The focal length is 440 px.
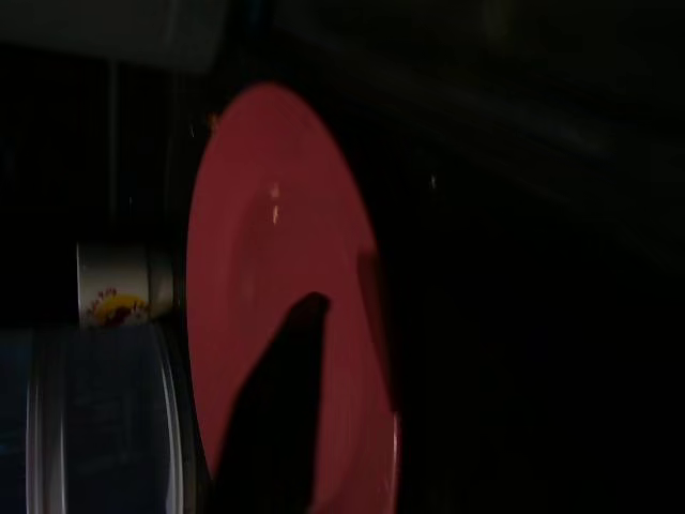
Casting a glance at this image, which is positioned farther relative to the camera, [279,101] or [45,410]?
[45,410]

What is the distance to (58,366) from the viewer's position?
1.212ft

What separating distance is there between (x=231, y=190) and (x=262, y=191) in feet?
0.098

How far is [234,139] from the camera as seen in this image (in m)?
0.195

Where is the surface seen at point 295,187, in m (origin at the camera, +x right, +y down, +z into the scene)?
(-0.019, -0.025, 0.160)

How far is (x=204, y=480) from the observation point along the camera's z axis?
35.3cm

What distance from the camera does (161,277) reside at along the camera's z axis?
410 mm

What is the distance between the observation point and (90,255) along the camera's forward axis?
39.9 centimetres

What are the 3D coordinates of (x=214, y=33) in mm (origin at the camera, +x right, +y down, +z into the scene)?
(-77, -130, 254)

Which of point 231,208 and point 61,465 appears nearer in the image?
point 231,208

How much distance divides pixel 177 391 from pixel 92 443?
0.071 metres

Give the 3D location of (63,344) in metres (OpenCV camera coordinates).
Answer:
(-0.249, 0.078, 0.382)

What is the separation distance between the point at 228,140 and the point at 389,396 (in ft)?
0.481

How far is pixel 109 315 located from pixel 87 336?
28 mm

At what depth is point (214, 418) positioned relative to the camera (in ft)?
0.789

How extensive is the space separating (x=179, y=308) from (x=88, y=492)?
0.154m

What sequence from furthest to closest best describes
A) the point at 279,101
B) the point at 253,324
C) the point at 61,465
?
the point at 61,465 → the point at 253,324 → the point at 279,101

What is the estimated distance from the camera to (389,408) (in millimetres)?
98

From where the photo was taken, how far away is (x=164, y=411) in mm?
374

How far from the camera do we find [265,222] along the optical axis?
0.194 m

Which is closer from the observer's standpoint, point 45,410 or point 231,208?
point 231,208

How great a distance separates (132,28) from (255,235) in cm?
14.2

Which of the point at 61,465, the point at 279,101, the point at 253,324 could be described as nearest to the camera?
the point at 279,101
